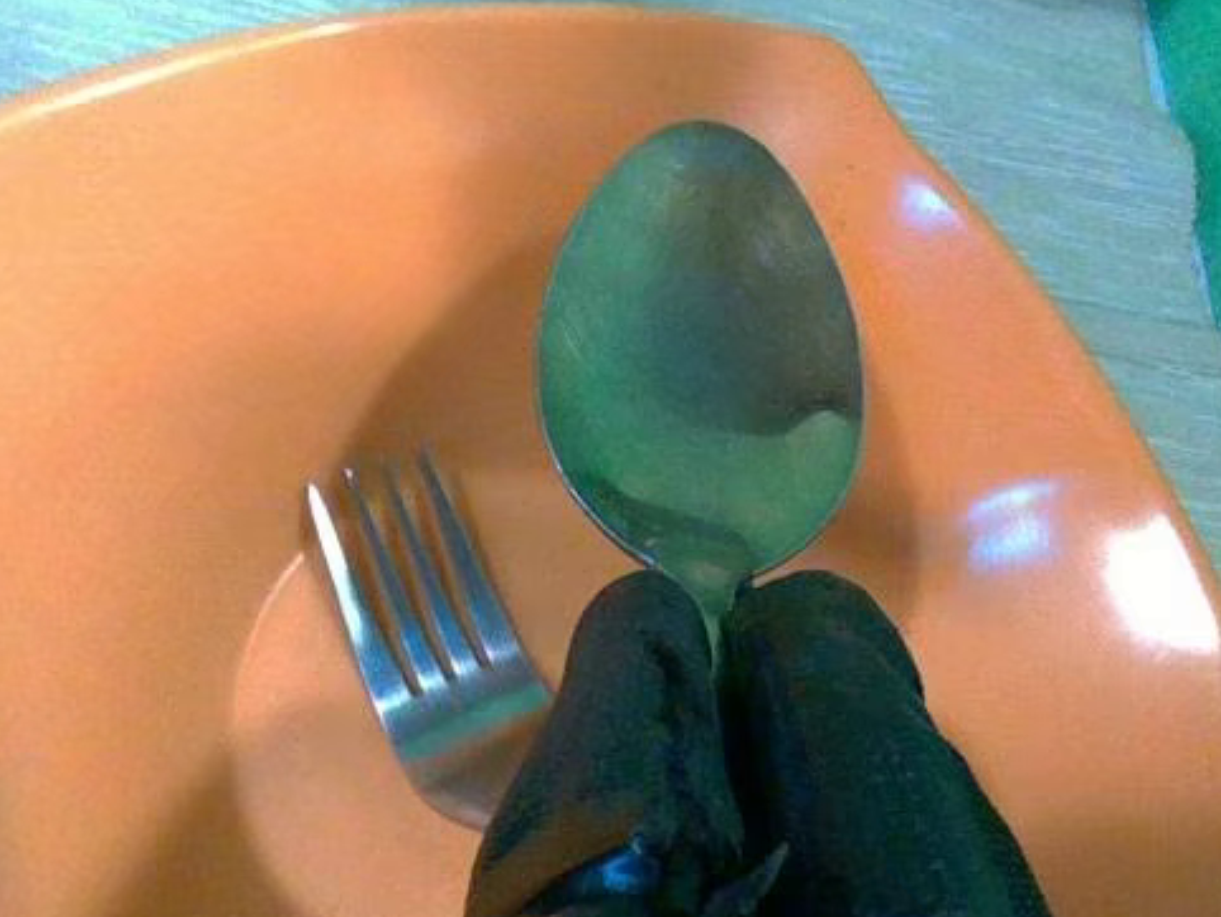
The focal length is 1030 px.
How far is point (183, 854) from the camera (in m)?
0.139
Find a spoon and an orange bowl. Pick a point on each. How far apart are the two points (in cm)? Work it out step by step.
Spoon: at (697, 345), depth ~ 12.5 cm
Orange bowl: at (150, 892), depth ~ 13.6 cm
Difference across the image ~ 10.1 cm
Depth difference = 13.6 - 12.5 = 1.1 cm
Distance = sqrt(difference across the image**2 + depth difference**2) = sqrt(10.1**2 + 1.1**2) = 10.2 cm
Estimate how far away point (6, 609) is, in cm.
13.1
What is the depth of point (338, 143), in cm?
13.3
